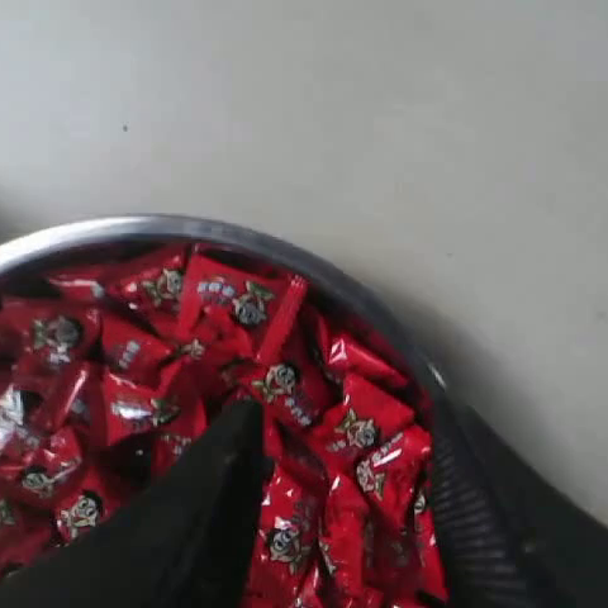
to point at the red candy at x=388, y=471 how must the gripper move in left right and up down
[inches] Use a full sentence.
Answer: The horizontal and vertical correction to target the red candy at x=388, y=471 is 0.6 in right and 2.7 in down.
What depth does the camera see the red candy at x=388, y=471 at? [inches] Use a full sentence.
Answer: The z-distance from the camera to the red candy at x=388, y=471 is 8.6 in.
